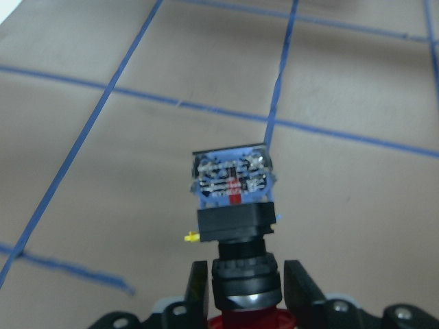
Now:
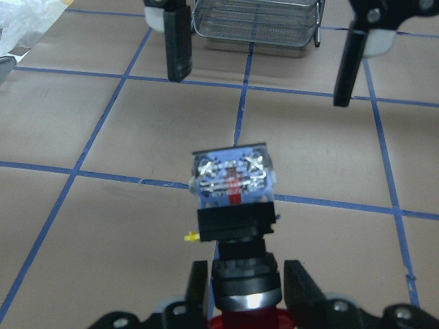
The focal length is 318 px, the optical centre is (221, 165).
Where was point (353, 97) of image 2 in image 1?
[410, 37]
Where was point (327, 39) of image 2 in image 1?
out of view
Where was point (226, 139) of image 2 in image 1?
[270, 68]
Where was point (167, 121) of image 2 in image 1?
[207, 45]
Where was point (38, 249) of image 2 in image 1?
[72, 161]
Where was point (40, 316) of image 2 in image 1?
[76, 224]
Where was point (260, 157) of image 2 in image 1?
moved
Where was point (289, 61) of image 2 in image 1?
out of view
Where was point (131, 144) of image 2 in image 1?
[168, 65]
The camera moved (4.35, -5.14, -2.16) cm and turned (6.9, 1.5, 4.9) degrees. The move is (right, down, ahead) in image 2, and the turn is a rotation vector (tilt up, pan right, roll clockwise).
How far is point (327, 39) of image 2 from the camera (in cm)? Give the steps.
Match in image 1: out of view, so can't triangulate
Depth ≈ 70.3 cm
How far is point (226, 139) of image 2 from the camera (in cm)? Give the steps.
Match in image 1: (270, 68)
Lens distortion: small
Without the rotation = (270, 68) rotated by (-6.9, -1.5, -4.9) degrees = (254, 105)
Shift in y = 105 - 139 = -34 px
Pixels from centre = 105 - 165 = -60 px
Depth = (focal length · move down - pixels from centre · move ahead) / shift = (318 · (-5.14) - (-60) · (-2.16)) / (-34) = (-1634.52 - 129.6) / (-34) = -1764.12 / (-34) = 51.9 cm
